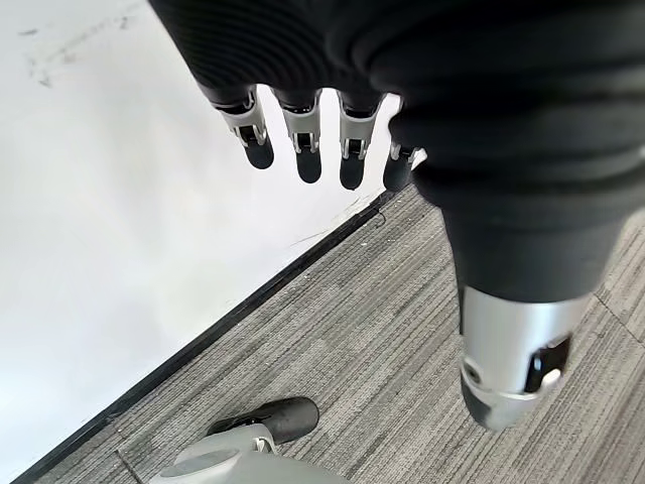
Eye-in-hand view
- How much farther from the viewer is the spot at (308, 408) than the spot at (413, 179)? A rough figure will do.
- by 46 centimeters
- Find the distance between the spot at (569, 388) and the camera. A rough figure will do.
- Approximately 62 centimeters.
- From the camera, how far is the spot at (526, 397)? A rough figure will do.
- Estimated at 7 centimeters.
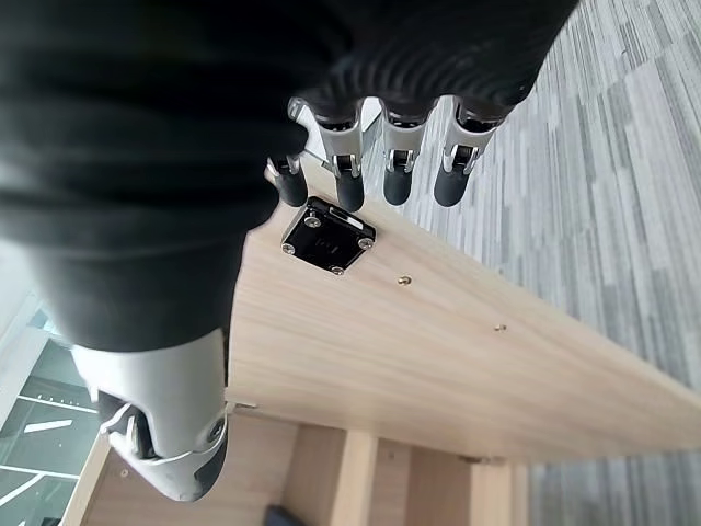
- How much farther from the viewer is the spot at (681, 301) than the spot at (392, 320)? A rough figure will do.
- by 37 centimeters
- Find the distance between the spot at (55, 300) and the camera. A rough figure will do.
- Approximately 6 centimeters.
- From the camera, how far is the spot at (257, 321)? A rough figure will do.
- Estimated at 28 centimeters.
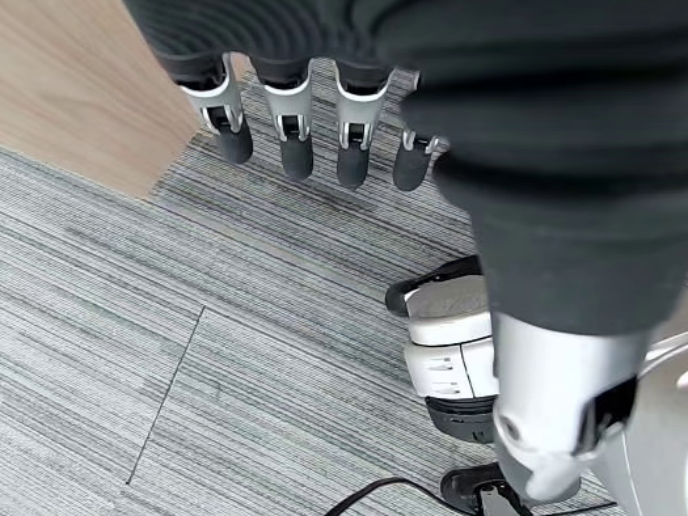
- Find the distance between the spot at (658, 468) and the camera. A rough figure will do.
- Approximately 14 centimeters.
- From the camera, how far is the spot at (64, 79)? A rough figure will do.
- Estimated at 36 centimeters.
